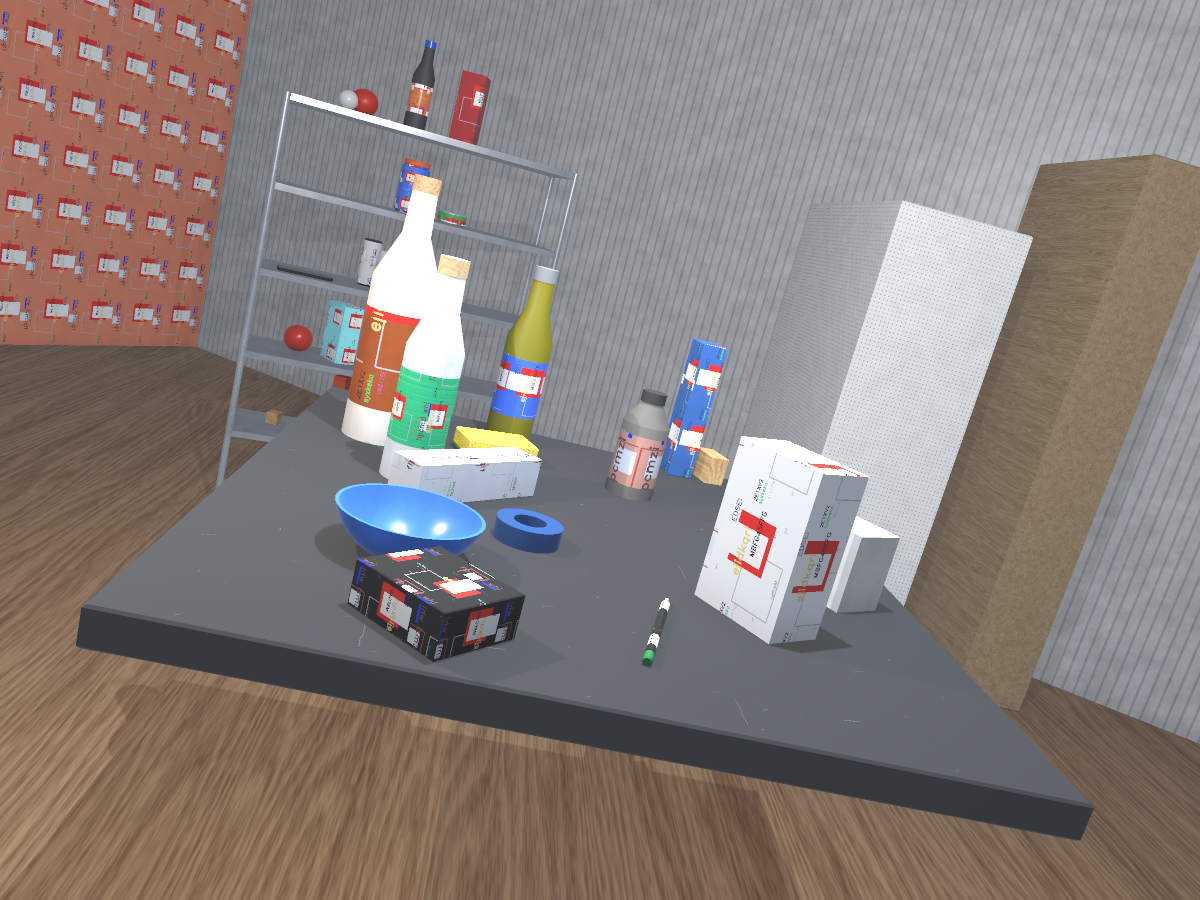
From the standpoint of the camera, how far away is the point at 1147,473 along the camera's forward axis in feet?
9.63

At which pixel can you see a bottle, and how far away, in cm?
(430,369), 94.3 cm

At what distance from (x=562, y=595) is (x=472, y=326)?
10.737 feet

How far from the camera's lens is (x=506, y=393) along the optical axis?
121.5cm

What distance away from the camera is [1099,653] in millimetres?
3039

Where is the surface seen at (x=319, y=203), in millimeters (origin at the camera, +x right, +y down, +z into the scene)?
(-1251, -1099, 4258)

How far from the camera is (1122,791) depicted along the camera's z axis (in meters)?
2.46

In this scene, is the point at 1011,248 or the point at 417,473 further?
the point at 1011,248

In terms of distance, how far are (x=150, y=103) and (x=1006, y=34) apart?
3.35 meters

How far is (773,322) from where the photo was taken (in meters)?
3.40

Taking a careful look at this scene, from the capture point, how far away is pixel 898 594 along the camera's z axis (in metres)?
2.78

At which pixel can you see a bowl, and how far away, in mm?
(406, 519), 829 mm

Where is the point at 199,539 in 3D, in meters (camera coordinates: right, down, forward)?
(-0.299, 0.067, 0.714)

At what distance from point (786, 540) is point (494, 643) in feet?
0.88

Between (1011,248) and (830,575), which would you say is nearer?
(830,575)

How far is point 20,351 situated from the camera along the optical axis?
3.80 meters

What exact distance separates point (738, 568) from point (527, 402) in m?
0.47

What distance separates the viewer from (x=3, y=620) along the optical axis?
190.2 centimetres

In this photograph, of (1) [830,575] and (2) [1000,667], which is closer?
(1) [830,575]
